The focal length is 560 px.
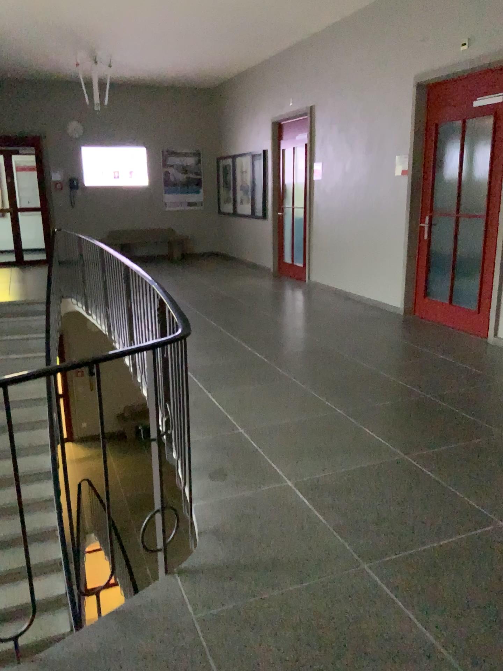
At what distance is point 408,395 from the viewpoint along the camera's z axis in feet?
12.6

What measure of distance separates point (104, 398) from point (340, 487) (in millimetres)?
1388

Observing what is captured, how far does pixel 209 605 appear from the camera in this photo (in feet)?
6.41

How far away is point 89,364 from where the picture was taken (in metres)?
1.72

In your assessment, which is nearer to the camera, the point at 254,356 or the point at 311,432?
the point at 311,432

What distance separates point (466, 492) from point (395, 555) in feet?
2.07

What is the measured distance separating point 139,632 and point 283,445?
4.82 ft

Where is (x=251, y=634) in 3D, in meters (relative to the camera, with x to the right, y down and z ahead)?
(0.00, 1.00, 1.83)

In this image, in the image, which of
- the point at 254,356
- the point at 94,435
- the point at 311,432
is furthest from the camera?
the point at 254,356

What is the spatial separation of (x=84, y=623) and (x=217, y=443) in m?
1.46

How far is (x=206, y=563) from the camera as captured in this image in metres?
2.17

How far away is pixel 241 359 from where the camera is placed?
4707 mm

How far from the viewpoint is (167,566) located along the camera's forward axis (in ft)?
6.98

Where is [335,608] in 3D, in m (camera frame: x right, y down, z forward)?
(0.29, 0.97, 1.93)

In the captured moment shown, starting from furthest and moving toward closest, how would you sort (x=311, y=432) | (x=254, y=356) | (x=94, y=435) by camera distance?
(x=254, y=356) > (x=311, y=432) > (x=94, y=435)

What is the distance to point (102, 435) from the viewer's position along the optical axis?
1834mm

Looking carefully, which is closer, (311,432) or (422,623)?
(422,623)

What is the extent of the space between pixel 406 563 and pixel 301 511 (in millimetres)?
529

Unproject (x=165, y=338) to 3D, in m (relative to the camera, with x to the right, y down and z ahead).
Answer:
(-0.31, 0.04, 2.05)

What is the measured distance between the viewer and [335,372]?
4.32 m

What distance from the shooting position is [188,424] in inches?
130

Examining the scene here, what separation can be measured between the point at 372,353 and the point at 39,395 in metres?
3.50
